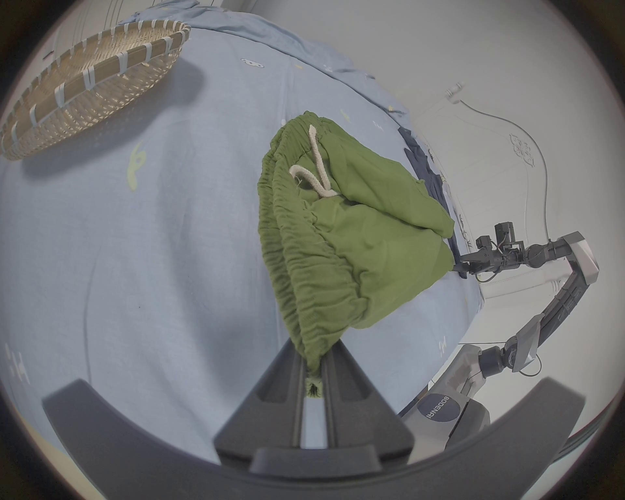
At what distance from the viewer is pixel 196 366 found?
0.267 feet

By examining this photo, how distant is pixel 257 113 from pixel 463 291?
0.718m

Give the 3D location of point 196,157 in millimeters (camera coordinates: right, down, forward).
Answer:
(-107, -85, 123)

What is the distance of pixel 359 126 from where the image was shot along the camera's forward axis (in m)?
0.358

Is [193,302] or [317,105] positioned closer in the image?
[193,302]

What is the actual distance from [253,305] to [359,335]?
0.366ft

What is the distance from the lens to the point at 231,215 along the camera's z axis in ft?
0.422

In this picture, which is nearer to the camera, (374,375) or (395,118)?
(374,375)

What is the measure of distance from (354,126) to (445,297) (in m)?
0.459

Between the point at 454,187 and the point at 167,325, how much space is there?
1.287 m

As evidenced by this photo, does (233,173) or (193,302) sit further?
(233,173)

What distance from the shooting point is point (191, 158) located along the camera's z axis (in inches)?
4.75

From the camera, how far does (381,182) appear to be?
182 mm

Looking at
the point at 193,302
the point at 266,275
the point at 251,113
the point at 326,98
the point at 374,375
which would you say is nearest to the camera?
the point at 193,302

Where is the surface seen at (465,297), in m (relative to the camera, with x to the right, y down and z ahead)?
(0.539, 0.167, 0.456)

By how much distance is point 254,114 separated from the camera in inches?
6.98

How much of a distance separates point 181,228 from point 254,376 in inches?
4.69

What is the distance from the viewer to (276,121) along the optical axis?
0.195m

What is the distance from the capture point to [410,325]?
21.6 cm

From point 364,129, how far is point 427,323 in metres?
0.461

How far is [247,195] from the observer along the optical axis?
142 mm

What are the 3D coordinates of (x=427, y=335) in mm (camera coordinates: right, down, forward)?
(199, 149, 238)

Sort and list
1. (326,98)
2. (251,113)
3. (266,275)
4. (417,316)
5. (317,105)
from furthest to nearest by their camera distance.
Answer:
(326,98) → (317,105) → (417,316) → (251,113) → (266,275)
